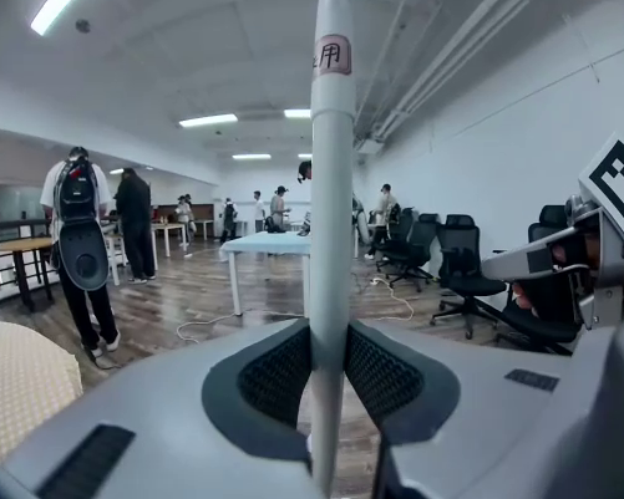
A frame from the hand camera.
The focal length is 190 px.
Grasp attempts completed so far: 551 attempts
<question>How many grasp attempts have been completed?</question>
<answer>551 attempts</answer>
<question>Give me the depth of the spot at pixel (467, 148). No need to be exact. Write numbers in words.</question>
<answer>Five feet</answer>
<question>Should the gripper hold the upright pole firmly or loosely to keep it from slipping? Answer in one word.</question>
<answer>Firmly</answer>
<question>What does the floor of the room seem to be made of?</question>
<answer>The floor seems to be made of wood or wood-look planks.</answer>
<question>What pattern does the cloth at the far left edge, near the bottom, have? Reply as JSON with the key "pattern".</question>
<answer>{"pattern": "checked"}</answer>
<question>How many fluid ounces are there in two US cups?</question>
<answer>Two US cups hold 16 US fluid ounces.</answer>
